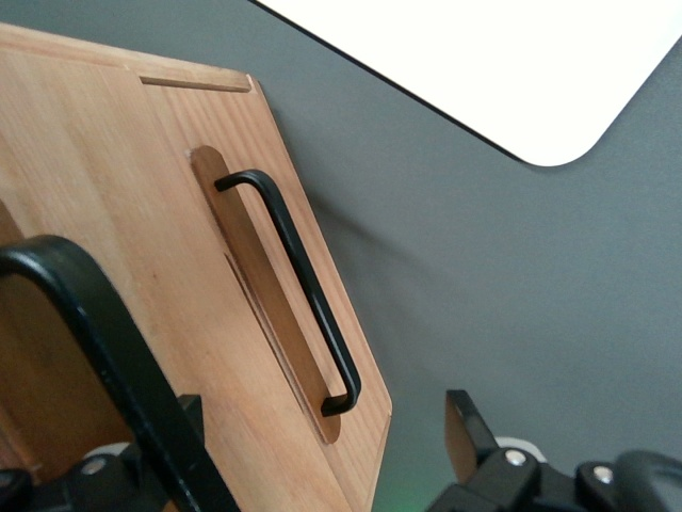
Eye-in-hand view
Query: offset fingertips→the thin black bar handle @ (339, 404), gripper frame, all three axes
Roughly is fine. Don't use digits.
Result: zero inches right / two inches down / four inches forward
